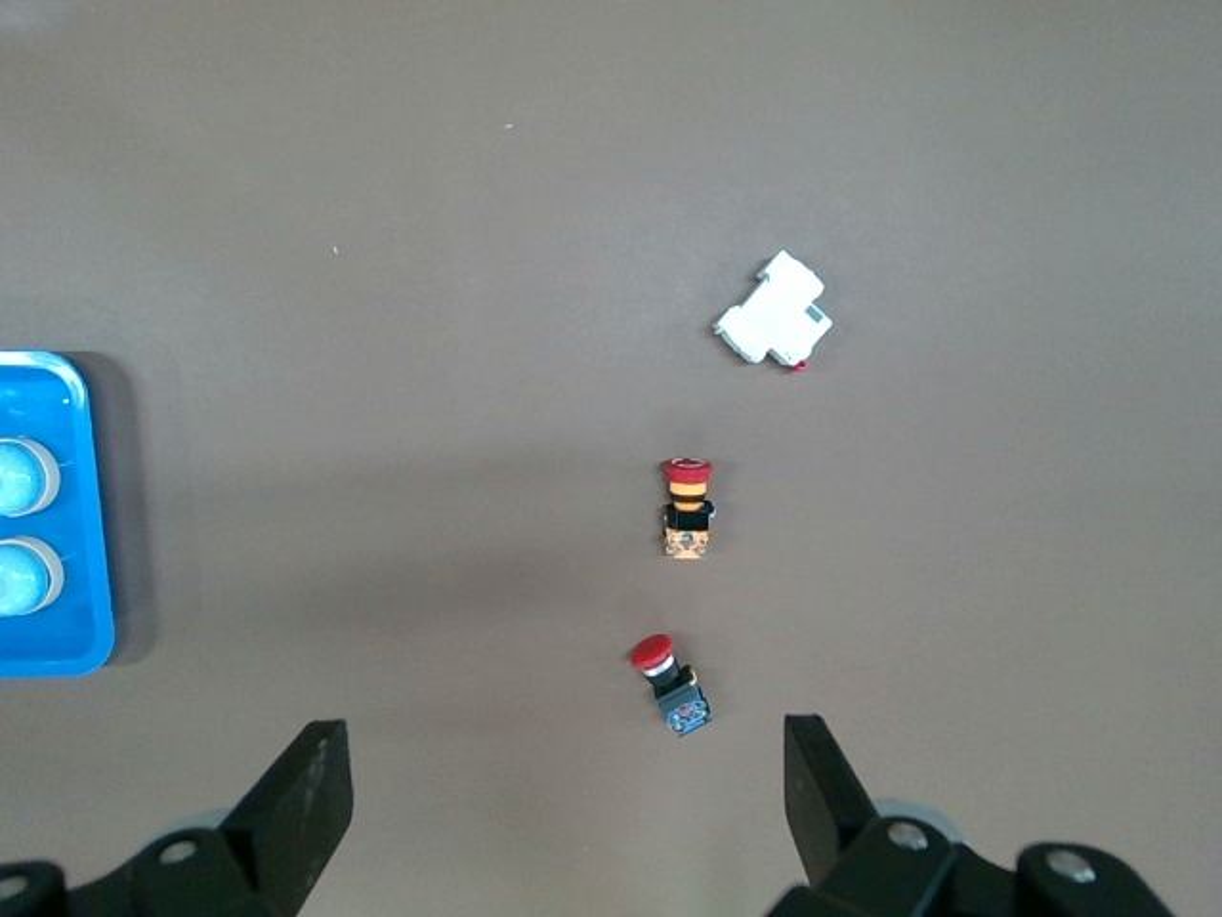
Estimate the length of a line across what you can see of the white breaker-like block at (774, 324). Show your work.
Real size ≈ 7.9 cm
Edge pixels: (746, 357), (816, 277)
Apparent size = √((816 - 746)² + (357 - 277)²) = 106 px
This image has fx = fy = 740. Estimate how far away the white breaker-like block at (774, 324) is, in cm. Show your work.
Distance = focal length · real size / apparent size = 740 · 7.9 / 106 = 55.2 cm
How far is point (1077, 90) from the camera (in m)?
0.57
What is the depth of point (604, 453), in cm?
60.5
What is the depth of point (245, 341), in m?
0.59
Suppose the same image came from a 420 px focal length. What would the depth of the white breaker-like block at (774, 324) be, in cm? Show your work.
Distance = focal length · real size / apparent size = 420 · 7.9 / 106 = 31.3 cm
